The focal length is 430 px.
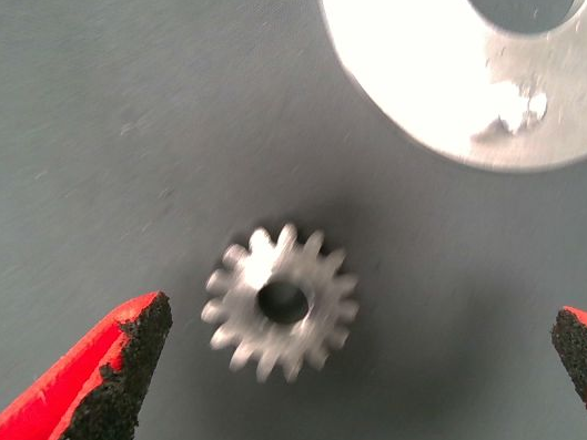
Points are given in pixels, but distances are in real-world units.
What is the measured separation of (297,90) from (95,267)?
0.083 meters

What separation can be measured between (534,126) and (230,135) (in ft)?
0.334

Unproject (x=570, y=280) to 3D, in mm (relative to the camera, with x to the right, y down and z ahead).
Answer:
(103, 23, 153)

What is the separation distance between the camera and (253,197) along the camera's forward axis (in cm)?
13.9

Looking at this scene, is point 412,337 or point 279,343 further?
point 412,337

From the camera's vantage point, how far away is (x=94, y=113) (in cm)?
13.2

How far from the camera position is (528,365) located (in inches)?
6.08

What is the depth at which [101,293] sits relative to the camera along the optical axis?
5.42 inches

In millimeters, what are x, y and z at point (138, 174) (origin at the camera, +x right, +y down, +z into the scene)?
(-47, -14, 135)

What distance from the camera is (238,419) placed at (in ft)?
0.480

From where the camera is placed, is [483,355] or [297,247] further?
[483,355]

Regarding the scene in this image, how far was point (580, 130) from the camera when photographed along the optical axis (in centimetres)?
14.3

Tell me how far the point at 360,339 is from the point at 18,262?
110 millimetres

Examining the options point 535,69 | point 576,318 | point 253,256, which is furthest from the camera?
point 535,69

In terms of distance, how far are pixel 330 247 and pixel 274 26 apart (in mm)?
72

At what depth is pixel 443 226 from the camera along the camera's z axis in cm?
14.6

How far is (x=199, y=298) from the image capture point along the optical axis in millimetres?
140

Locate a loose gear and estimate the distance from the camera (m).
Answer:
(281, 300), 0.141 m
